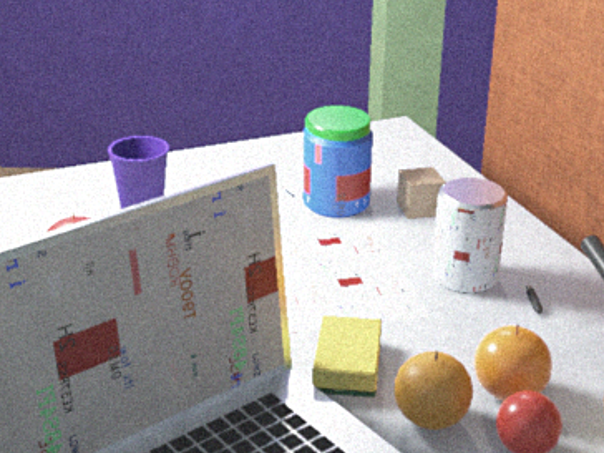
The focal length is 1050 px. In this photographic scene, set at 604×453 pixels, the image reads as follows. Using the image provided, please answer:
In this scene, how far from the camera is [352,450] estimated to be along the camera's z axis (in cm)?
91.2

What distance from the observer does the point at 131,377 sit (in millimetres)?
899

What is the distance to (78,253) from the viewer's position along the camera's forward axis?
0.83 metres

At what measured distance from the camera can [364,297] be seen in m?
1.15

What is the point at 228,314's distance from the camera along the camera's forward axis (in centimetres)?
94.6

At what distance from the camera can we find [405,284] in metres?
1.17

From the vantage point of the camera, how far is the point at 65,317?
842 millimetres

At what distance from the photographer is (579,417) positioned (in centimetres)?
97.2

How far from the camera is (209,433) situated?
928 millimetres
